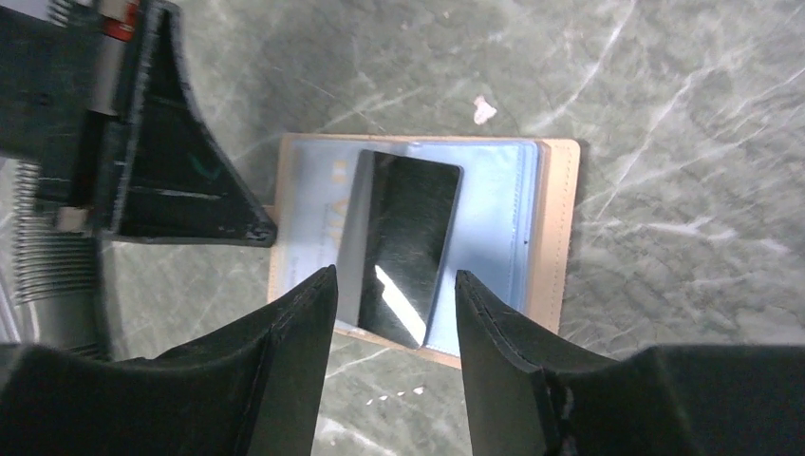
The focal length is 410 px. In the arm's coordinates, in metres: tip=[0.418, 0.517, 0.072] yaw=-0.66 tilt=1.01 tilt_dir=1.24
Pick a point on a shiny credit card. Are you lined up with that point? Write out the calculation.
Shiny credit card: pixel (403, 249)
Spot straight below the gripper: (439, 272)
Offset right in the picture ≈ -0.017 m
Offset up in the picture ≈ 0.011 m
Picture right, in the arm's axes = (cos(yaw), sin(yaw)) = (cos(-0.66), sin(-0.66)) = (0.790, -0.613)
Picture up, in the arm's axes = (-sin(yaw), cos(yaw)) = (0.613, 0.790)
Move = offset right * picture right + offset up * picture up = -0.017 * (0.790, -0.613) + 0.011 * (0.613, 0.790) = (-0.007, 0.019) m
New position = tip + move = (0.418, 0.517) + (-0.007, 0.019) = (0.411, 0.536) m
Distance to move = sqrt((-0.007)^2 + 0.019^2) = 0.02025 m
Lined up (within 0.02 m)? 0.02025 >= 0.02, so no
